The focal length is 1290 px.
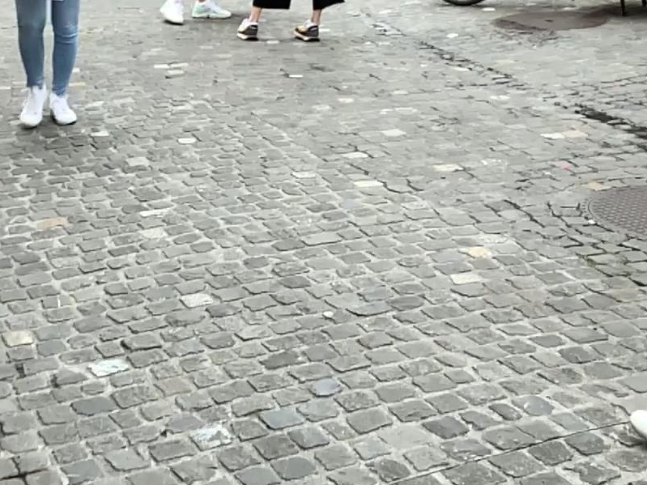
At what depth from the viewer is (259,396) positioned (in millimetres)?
3222

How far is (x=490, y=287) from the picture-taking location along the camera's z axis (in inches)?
154

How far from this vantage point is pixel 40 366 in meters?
3.42

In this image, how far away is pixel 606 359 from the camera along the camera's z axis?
11.2 feet

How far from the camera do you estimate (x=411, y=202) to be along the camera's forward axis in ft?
15.5

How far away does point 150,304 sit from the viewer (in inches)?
150

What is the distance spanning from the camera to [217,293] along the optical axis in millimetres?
3875

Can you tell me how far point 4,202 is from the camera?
4.75m

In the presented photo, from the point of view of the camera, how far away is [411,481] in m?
2.83
